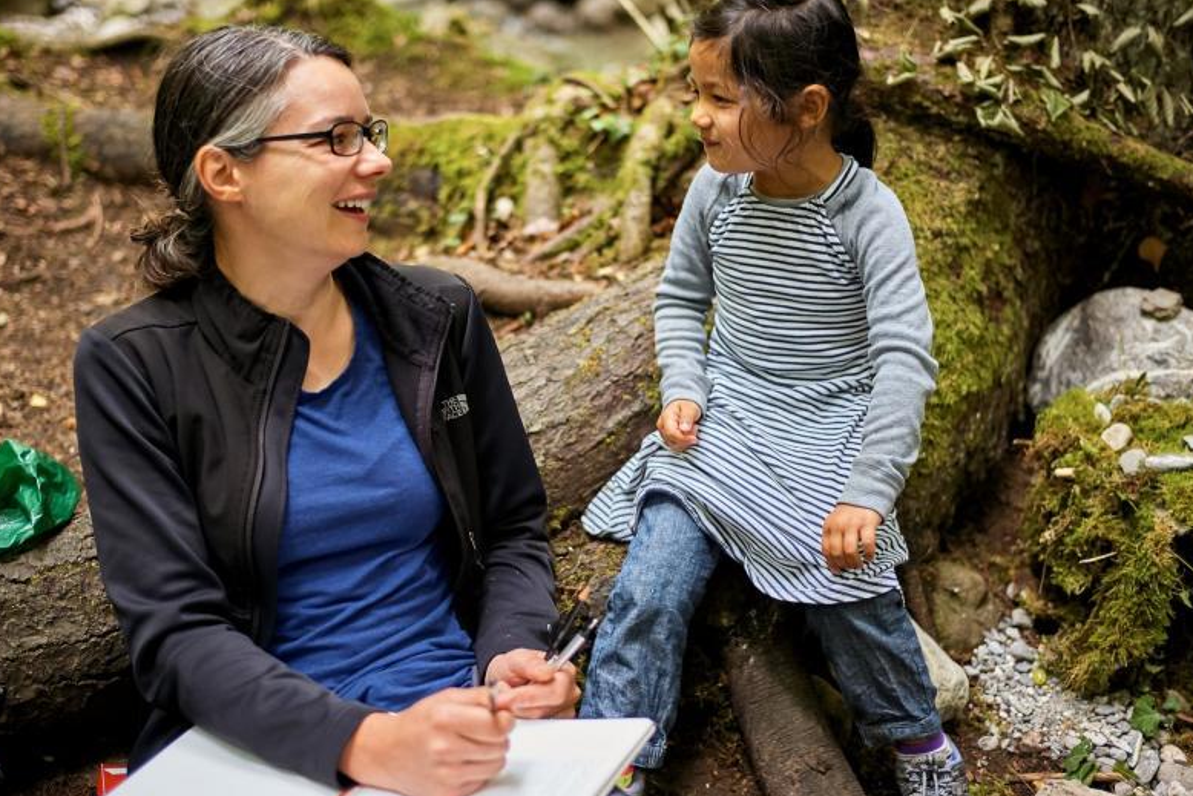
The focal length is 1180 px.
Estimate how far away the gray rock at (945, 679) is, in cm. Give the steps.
Edge pixels: (918, 624), (947, 721)
Physical size ≈ 29.3 cm
Apparent size = √((947 - 918)² + (721 - 624)²) = 101 px
Depth = focal length · physical size / apparent size = 1180 · 29.3 / 101 = 342.3 cm
